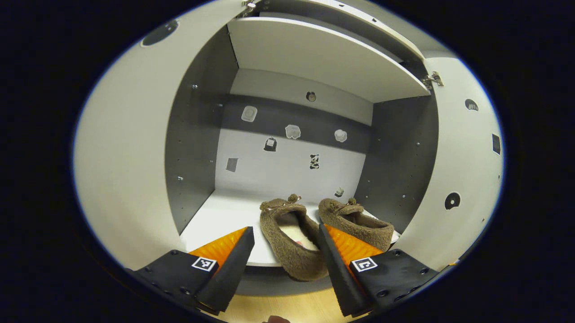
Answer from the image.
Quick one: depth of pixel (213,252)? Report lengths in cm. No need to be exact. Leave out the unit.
8
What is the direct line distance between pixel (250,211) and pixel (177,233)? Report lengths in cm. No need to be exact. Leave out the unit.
23
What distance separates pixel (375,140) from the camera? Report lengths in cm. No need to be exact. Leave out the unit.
46
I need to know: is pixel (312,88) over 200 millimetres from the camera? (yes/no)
Yes
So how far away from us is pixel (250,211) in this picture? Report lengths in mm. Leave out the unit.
365
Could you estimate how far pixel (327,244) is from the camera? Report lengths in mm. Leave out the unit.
106
